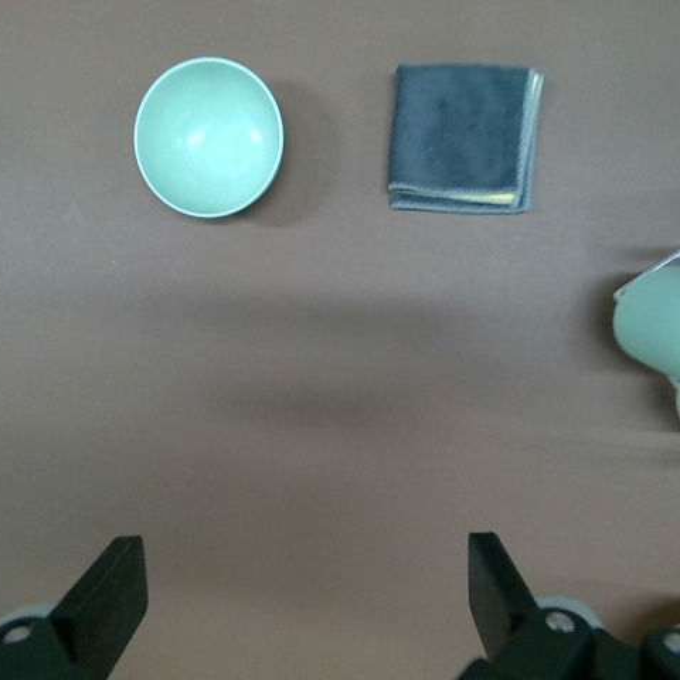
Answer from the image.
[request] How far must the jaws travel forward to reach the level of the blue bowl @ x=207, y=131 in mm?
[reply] 377
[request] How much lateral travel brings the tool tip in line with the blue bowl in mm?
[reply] left 114
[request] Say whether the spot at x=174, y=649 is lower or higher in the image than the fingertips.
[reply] lower
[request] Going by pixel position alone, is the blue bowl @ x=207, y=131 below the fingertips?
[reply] no
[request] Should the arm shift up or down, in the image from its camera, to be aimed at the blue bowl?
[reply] up
